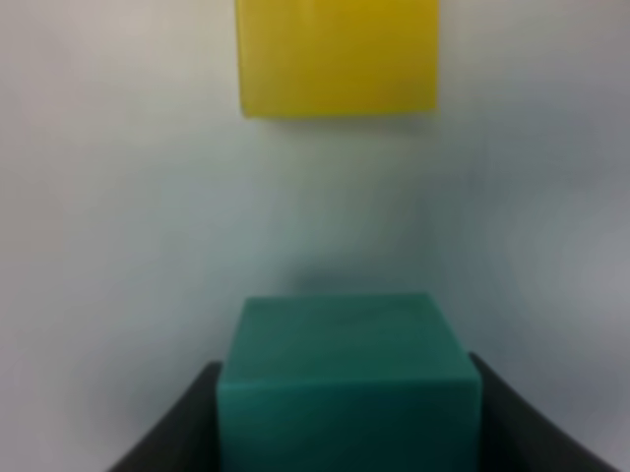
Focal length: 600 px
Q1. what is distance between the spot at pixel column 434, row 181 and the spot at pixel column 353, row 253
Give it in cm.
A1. Just about 3.0 cm.

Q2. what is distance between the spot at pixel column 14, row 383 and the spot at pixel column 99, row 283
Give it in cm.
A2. Just about 3.8 cm.

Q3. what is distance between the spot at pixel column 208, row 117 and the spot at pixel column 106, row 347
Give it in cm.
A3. Just about 7.0 cm.

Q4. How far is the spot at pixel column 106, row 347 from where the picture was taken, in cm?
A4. 16.8 cm, roughly.

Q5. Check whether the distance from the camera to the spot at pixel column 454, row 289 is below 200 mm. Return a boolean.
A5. True

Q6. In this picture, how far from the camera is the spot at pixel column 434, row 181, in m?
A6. I'd estimate 0.165 m.

